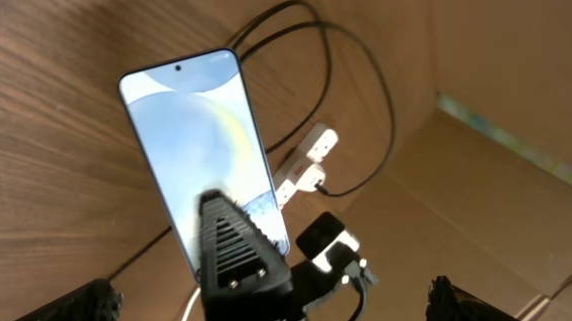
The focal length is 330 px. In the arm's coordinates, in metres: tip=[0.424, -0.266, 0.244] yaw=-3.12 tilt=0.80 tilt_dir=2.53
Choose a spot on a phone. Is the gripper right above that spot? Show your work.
Phone: pixel (185, 99)
Where the gripper would land: (33, 2)
Gap right in the image ≈ 0.042 m
Gap up in the image ≈ -0.031 m
Image right, in the arm's axes = (cos(yaw), sin(yaw)) = (cos(-3.12), sin(-3.12)) = (-1.000, -0.022)
Image up, in the arm's axes = (-sin(yaw), cos(yaw)) = (0.022, -1.000)
Move = gap right * image right + gap up * image up = 0.042 * (-1.000, -0.022) + (-0.031) * (0.022, -1.000) = (-0.043, 0.030) m
Goal = tip + move = (0.424, -0.266) + (-0.043, 0.030) = (0.381, -0.236) m
Distance to move = sqrt((-0.043)^2 + 0.030^2) = 0.052 m
Lined up (within 0.02 m)? 0.052 >= 0.02, so no
